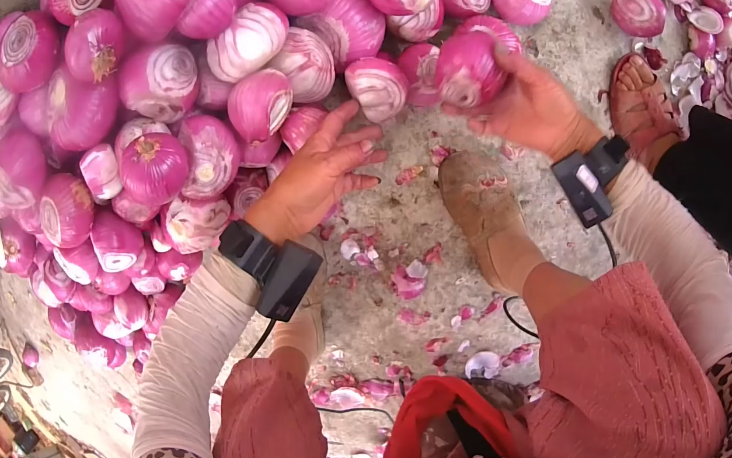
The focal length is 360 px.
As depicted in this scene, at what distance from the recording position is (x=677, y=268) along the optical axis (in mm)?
234

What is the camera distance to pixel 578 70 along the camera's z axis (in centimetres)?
41.1

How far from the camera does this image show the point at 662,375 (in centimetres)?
14.6

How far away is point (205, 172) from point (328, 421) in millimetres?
599

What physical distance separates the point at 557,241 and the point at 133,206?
59.6cm

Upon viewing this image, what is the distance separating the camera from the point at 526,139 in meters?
0.328

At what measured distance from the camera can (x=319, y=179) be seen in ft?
1.009

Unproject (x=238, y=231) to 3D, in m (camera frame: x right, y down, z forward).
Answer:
(-0.111, 0.004, 0.297)

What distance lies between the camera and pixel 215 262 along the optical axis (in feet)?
0.976

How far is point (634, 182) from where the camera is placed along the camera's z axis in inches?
10.26

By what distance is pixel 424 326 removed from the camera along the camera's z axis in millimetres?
584

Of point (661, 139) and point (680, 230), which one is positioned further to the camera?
point (661, 139)

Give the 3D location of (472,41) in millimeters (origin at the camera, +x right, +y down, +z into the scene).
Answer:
(94, -172, 286)

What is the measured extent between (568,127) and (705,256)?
0.187 meters

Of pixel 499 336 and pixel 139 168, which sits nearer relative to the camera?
pixel 139 168

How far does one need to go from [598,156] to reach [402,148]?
0.860 feet

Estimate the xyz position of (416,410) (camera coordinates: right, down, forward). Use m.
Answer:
(0.051, 0.211, 0.374)

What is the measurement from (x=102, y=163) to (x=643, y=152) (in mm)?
688

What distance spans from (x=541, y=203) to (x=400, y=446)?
388mm

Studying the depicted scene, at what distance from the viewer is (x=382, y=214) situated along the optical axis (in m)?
0.515

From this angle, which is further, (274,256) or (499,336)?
(499,336)
